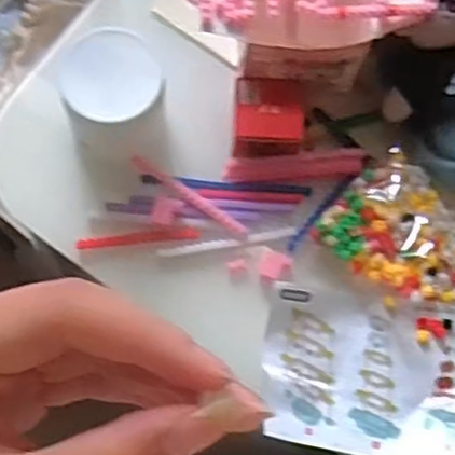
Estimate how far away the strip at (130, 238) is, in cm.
57.5
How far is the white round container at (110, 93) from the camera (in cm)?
56.0
